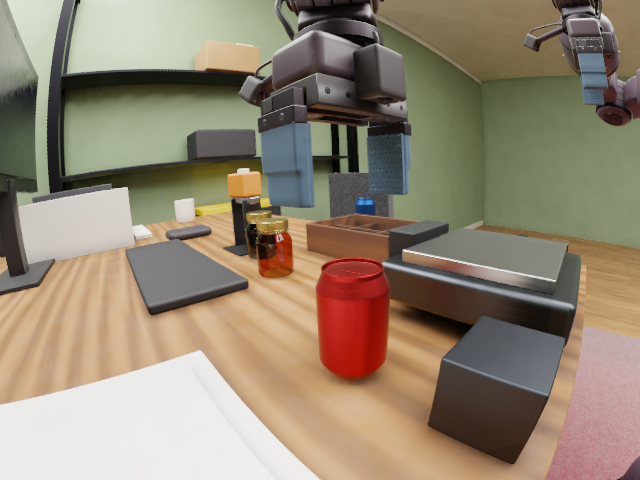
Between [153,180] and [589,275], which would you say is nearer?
[153,180]

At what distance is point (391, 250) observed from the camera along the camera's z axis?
1.243ft

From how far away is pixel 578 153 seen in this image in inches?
129.21

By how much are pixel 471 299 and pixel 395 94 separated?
0.632 feet

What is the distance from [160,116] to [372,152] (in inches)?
64.03

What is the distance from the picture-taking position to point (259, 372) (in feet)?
0.808

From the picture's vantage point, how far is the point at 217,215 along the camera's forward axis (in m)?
1.364

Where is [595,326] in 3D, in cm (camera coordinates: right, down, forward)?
(184.6, 58.0, 133.4)

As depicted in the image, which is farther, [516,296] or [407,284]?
[407,284]

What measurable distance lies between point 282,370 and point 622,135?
5.408 m

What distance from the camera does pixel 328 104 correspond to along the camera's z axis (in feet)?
0.548

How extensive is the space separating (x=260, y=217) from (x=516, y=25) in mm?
3527

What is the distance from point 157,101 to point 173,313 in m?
1.536

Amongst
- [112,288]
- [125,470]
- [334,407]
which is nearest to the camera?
[125,470]

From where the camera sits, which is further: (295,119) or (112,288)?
(112,288)

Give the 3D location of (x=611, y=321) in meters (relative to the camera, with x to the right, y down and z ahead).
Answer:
(2.047, 0.572, 1.323)

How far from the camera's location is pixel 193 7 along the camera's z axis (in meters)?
1.365

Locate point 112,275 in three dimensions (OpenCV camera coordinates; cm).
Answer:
(-43.6, 7.5, 51.9)

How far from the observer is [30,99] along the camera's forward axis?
21.49 inches

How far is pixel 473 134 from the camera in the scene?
4.159 meters

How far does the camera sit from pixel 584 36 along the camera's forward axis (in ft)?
0.754

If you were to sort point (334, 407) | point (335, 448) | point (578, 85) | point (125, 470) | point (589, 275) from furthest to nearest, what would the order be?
point (578, 85) → point (589, 275) → point (334, 407) → point (335, 448) → point (125, 470)

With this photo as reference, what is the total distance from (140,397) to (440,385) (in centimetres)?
20.6
